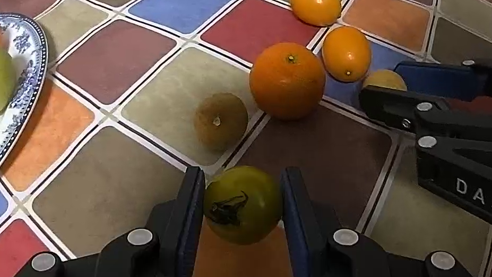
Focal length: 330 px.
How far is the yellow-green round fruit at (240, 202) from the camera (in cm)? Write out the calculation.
Physical size ≈ 2.7 cm
Edges: (216, 177), (270, 232)
Apparent size = √((270 − 216)² + (232 − 177)²) = 77 px
Depth = focal length × physical size / apparent size = 330 × 2.7 / 77 = 11.6 cm
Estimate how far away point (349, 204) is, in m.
0.146
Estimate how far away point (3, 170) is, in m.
0.152
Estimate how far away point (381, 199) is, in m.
0.147
